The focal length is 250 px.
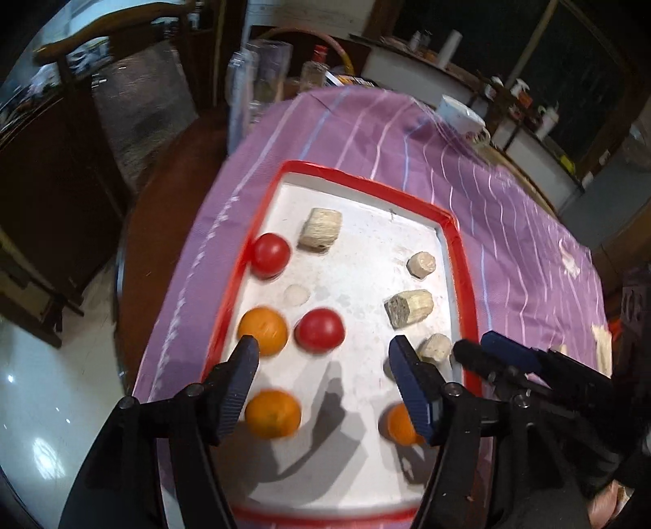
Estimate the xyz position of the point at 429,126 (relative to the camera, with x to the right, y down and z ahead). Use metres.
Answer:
(0.183, -0.256, 0.352)

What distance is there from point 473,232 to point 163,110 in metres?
0.632

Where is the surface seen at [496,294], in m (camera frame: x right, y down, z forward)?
(0.209, 0.025, 0.251)

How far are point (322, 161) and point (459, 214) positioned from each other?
0.200 metres

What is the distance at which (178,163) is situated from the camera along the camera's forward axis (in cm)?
28.3

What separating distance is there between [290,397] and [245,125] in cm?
28.8

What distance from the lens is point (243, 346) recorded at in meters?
0.105

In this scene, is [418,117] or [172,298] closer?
[172,298]

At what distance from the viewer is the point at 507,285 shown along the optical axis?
0.257 m

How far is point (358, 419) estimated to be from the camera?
160mm

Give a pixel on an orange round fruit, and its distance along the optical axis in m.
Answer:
(262, 331), 0.151 m

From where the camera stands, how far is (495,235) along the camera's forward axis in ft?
1.055

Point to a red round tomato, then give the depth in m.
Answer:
[320, 330], 0.163 m

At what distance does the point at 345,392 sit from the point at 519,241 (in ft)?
1.327

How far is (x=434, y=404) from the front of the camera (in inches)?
2.67

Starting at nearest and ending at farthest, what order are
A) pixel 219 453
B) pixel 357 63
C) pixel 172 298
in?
pixel 219 453 < pixel 172 298 < pixel 357 63

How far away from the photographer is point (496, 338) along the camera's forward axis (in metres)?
0.159

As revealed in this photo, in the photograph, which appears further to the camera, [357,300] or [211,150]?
[211,150]

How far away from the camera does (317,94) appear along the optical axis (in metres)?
0.264
